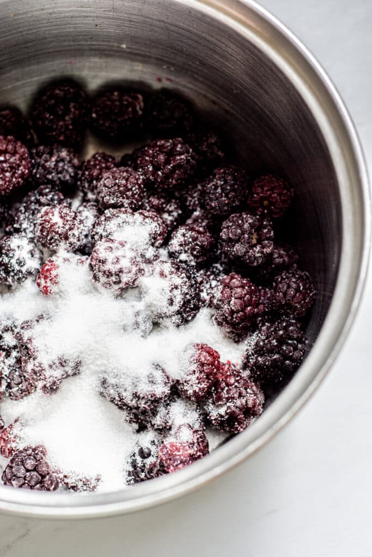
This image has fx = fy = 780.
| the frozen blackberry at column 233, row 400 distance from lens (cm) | 28.0 |
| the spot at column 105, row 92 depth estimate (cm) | 32.8 |
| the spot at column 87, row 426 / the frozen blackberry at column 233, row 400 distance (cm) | 5.5 |
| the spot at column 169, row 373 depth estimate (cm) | 28.7 |
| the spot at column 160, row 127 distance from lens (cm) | 32.2 |
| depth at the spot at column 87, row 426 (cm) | 28.8 |
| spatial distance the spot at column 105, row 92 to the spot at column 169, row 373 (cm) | 12.4 |
